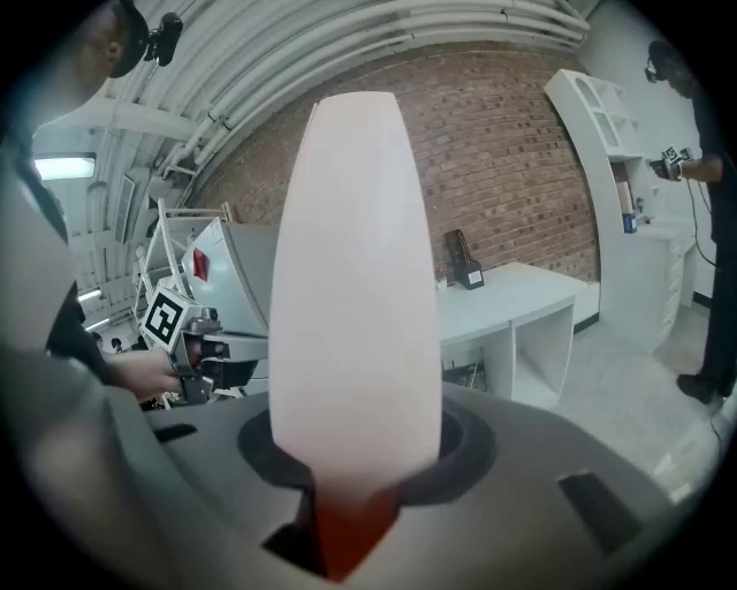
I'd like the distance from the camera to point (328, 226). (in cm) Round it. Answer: 7 cm
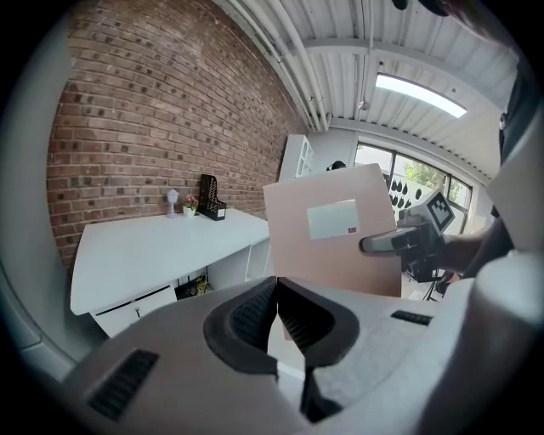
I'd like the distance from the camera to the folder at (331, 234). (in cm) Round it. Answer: 21 cm
